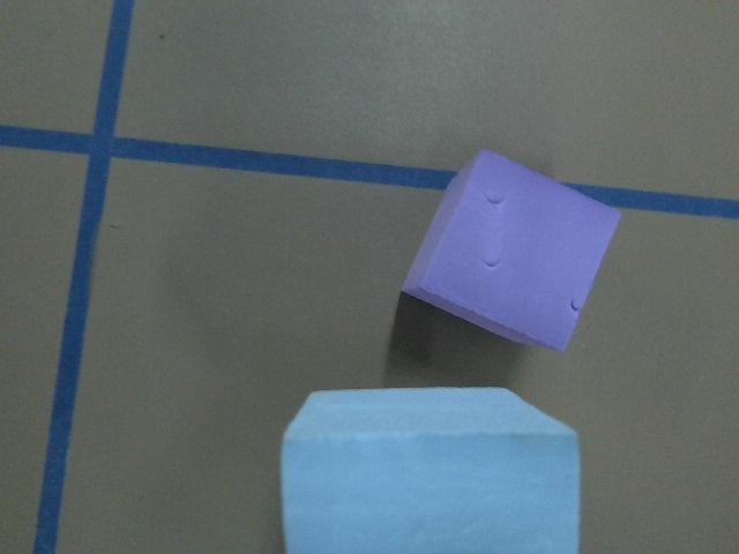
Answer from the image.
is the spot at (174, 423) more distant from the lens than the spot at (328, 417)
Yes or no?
Yes.
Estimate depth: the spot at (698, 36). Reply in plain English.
It's 0.278 m away.
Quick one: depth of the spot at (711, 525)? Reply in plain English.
0.264 m from the camera.
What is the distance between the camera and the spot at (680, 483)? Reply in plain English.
That's 0.264 m.
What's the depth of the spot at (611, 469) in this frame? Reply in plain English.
Close to 0.262 m.
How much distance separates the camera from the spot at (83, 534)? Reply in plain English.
The camera is 0.243 m from the spot at (83, 534).
